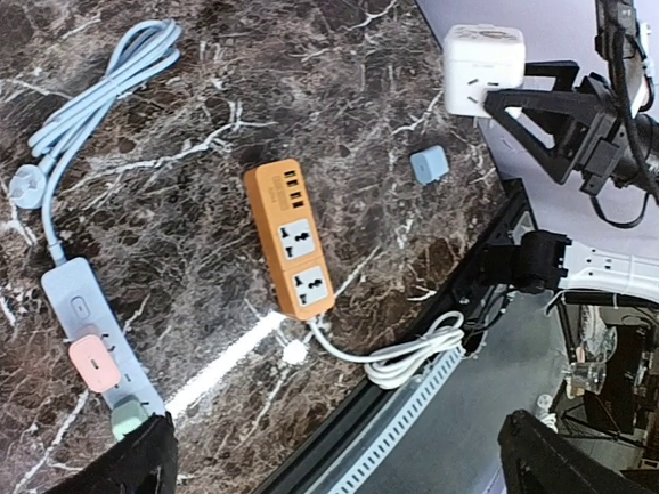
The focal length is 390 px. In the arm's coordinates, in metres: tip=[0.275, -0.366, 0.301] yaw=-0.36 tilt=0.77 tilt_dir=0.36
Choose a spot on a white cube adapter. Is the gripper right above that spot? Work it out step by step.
White cube adapter: at (485, 56)
Where the gripper would land: (154, 311)
Offset right in the image ≈ 0.157 m
Offset up in the image ≈ 0.179 m
Image right, in the arm's axes = (cos(yaw), sin(yaw)) = (cos(-0.36), sin(-0.36)) = (0.936, -0.352)
Image up, in the arm's axes = (-sin(yaw), cos(yaw)) = (0.352, 0.936)
Move = offset right * image right + offset up * image up = 0.157 * (0.936, -0.352) + 0.179 * (0.352, 0.936) = (0.210, 0.112) m
Target = tip + move = (0.275, -0.366) + (0.210, 0.112) = (0.485, -0.254) m
Distance to move = sqrt(0.210^2 + 0.112^2) = 0.238 m
Lined up (within 0.02 m)? 0.238 >= 0.02, so no
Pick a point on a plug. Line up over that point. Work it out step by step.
Plug: at (29, 181)
Where the gripper would land: (154, 311)
Offset right in the image ≈ -0.117 m
Offset up in the image ≈ 0.109 m
Image right, in the arm's axes = (cos(yaw), sin(yaw)) = (cos(-0.36), sin(-0.36)) = (0.936, -0.352)
Image up, in the arm's axes = (-sin(yaw), cos(yaw)) = (0.352, 0.936)
Move = offset right * image right + offset up * image up = -0.117 * (0.936, -0.352) + 0.109 * (0.352, 0.936) = (-0.071, 0.143) m
Target = tip + move = (0.275, -0.366) + (-0.071, 0.143) = (0.204, -0.223) m
Distance to move = sqrt((-0.071)^2 + 0.143^2) = 0.160 m
Lined up already (within 0.02 m)? 0.160 >= 0.02, so no
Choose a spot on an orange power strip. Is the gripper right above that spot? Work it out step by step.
Orange power strip: at (274, 186)
Where the gripper would land: (154, 311)
Offset right in the image ≈ 0.109 m
Offset up in the image ≈ 0.116 m
Image right, in the arm's axes = (cos(yaw), sin(yaw)) = (cos(-0.36), sin(-0.36)) = (0.936, -0.352)
Image up, in the arm's axes = (-sin(yaw), cos(yaw)) = (0.352, 0.936)
Move = offset right * image right + offset up * image up = 0.109 * (0.936, -0.352) + 0.116 * (0.352, 0.936) = (0.143, 0.070) m
Target = tip + move = (0.275, -0.366) + (0.143, 0.070) = (0.418, -0.296) m
Distance to move = sqrt(0.143^2 + 0.070^2) = 0.159 m
Lined up (within 0.02 m)? 0.159 >= 0.02, so no
